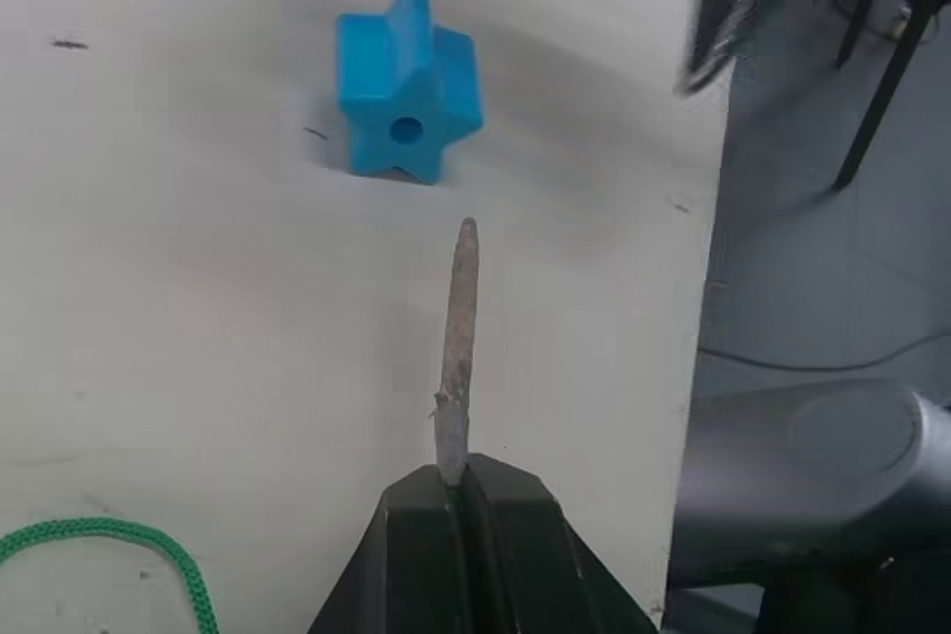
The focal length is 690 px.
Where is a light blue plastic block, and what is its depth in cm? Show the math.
Pixel: (410, 100)
Edge pixels: (338, 91), (479, 91)
Span in the image = 479 − 338 = 141 px
True span ≈ 3.1 cm
Distance from the camera = focal length × true span ÷ span in the image = 690 × 3.1 ÷ 141 = 15.2 cm
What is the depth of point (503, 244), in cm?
16.3
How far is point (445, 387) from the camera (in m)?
0.118
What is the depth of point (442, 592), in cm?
6.6
